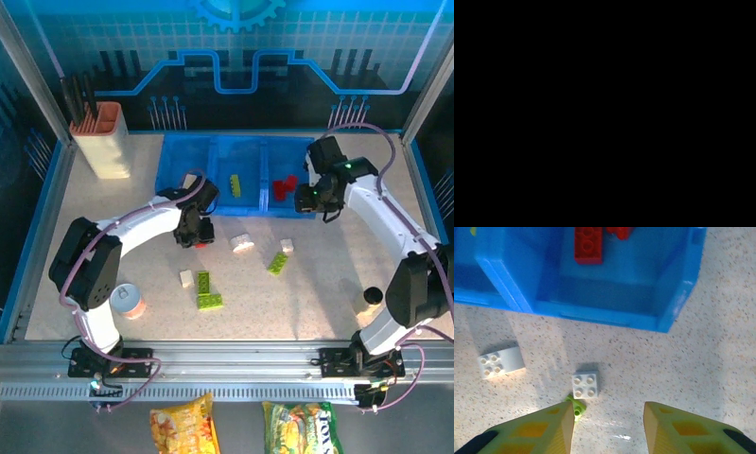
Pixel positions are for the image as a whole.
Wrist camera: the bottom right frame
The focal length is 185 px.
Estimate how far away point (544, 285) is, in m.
0.21
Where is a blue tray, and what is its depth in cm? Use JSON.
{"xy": [596, 314], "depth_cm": 18.8}
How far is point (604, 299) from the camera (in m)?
0.24
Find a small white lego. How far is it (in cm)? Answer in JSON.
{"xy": [585, 383], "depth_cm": 23.3}
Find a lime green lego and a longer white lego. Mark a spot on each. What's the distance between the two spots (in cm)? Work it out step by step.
Lime green lego: pixel (577, 407), depth ≈ 24.7 cm
Longer white lego: pixel (500, 362), depth ≈ 24.3 cm
Gap across the image ≈ 11.9 cm
Depth gap = 24.7 - 24.3 = 0.4 cm
Total distance = √(gap across the image² + depth gap²) = √(11.9² + 0.4²) = 11.9 cm
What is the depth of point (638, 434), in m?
0.25
